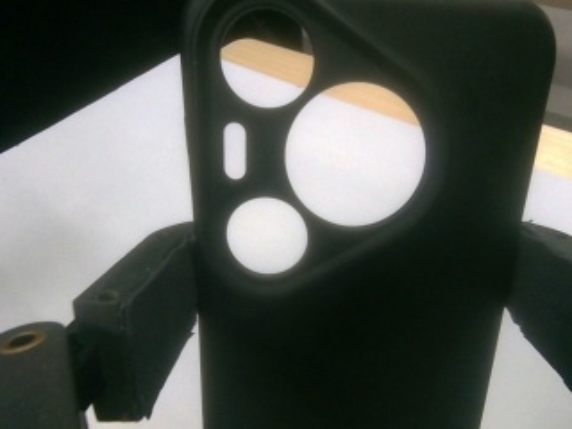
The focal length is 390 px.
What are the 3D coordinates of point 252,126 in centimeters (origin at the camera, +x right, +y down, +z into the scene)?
(-0.6, -1.7, 7.8)

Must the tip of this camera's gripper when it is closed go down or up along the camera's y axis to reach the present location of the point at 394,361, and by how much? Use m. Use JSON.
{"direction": "down", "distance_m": 0.028}

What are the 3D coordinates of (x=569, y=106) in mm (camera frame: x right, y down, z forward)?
(1074, -411, 1377)

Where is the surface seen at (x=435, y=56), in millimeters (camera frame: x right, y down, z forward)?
(28, -30, 71)

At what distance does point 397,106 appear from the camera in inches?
17.28

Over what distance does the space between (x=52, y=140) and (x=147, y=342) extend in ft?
1.486

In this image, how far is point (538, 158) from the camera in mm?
350

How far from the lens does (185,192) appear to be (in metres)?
0.366

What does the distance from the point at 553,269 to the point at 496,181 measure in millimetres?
21

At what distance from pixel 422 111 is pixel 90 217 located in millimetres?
349

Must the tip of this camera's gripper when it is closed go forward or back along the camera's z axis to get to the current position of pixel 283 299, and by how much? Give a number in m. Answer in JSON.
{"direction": "back", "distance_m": 0.025}

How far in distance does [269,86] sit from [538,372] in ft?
1.278

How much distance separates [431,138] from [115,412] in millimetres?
77

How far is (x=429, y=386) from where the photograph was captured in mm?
90

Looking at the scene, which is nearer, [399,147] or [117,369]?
[117,369]

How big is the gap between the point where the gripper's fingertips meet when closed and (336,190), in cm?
23.2

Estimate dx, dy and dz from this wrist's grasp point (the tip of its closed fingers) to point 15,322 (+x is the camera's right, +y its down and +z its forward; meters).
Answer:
(-0.214, 0.072, 0.186)

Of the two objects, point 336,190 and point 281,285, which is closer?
point 281,285

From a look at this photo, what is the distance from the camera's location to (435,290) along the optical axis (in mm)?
83

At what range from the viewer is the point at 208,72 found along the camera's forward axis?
7.5 cm

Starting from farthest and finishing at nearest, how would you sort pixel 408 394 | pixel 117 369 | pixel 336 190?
pixel 336 190 → pixel 408 394 → pixel 117 369

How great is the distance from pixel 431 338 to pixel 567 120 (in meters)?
1.631

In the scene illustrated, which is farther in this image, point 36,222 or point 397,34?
point 36,222

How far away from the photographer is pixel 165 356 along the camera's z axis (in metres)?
0.078

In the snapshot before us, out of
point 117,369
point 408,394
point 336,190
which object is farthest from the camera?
point 336,190

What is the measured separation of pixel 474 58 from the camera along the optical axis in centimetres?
7.1

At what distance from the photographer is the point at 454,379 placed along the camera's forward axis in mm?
89
